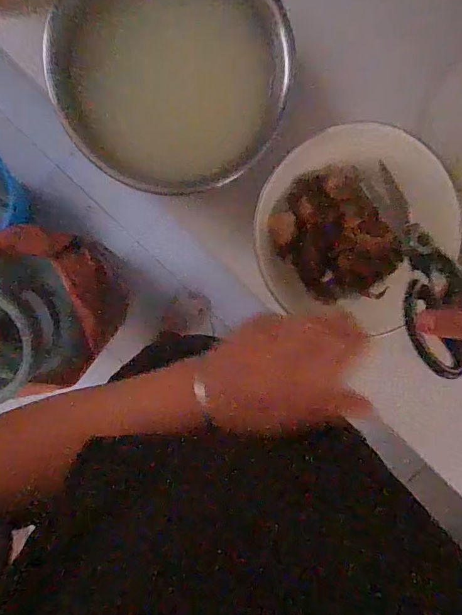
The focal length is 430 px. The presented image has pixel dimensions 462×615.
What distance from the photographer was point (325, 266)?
18.97 inches

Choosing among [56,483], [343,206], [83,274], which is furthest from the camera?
[83,274]

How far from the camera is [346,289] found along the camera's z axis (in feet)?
1.599

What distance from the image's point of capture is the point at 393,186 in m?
0.400

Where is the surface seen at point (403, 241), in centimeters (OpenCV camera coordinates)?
(14.6, -5.6, 37.4)

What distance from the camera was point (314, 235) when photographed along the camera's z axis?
0.475 m

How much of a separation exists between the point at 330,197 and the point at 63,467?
1.183 ft

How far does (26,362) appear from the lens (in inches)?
23.78

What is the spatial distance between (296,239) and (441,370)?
0.207 meters

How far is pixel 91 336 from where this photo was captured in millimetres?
789

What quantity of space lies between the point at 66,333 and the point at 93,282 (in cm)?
11.8

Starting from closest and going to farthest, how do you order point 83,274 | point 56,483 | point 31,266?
point 56,483 → point 31,266 → point 83,274

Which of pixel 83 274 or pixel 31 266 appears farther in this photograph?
pixel 83 274

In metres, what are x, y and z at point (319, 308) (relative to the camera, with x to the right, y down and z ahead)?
(0.100, 0.001, 0.493)

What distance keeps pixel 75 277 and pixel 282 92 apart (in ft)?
1.663

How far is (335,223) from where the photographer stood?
1.549 ft

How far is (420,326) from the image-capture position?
1.109 feet

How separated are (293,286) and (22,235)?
1.548ft

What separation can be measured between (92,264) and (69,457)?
582mm

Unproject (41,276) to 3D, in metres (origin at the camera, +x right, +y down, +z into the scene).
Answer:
(-0.319, -0.052, 0.712)

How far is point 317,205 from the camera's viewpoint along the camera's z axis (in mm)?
467
